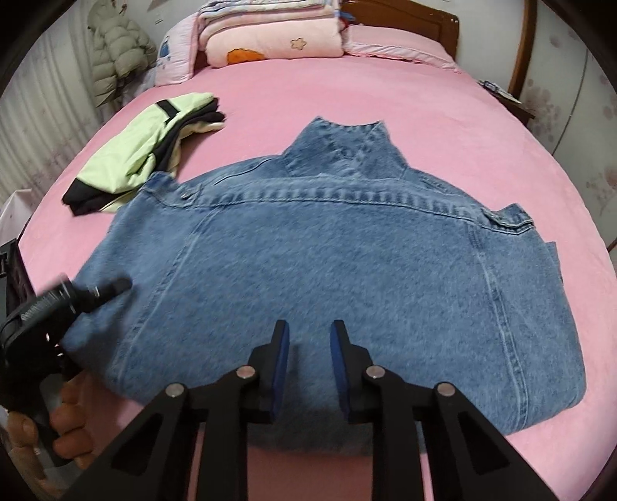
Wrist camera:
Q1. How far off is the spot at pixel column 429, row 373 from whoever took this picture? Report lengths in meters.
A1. 0.146 m.

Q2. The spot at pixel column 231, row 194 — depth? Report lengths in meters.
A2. 0.247 m.

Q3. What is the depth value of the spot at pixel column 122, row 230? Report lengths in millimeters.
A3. 204 mm.

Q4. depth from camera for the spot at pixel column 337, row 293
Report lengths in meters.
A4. 0.183 m.

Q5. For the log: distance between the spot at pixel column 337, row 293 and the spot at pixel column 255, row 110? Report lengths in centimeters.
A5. 41.9 cm.

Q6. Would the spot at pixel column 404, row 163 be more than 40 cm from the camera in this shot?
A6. No.

